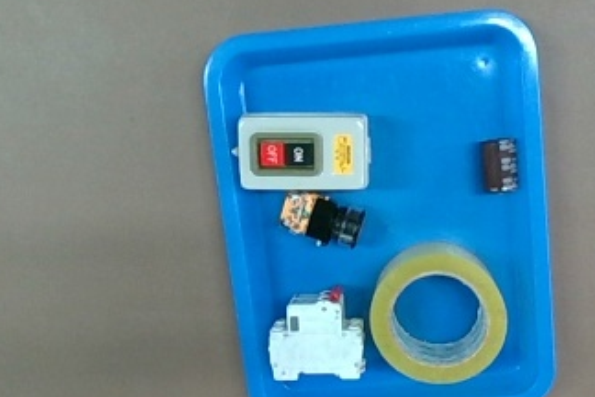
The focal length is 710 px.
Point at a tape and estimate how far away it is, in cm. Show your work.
Position in the image: (426, 361)
Endpoints: (404, 251), (467, 377)
Size in the image = √((467 - 404)² + (377 - 251)²) = 141 px
Actual size ≈ 11.7 cm
Distance from the camera = focal length · actual size / size in the image = 710 · 11.7 / 141 = 58.9 cm
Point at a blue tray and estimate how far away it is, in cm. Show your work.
Position in the image: (443, 83)
Endpoints: (226, 237), (546, 205)
Size in the image = √((546 - 226)² + (237 - 205)²) = 322 px
Actual size ≈ 26.4 cm
Distance from the camera = focal length · actual size / size in the image = 710 · 26.4 / 322 = 58.2 cm
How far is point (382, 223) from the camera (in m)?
0.61
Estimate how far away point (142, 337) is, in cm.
63.7
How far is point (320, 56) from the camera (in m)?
0.58
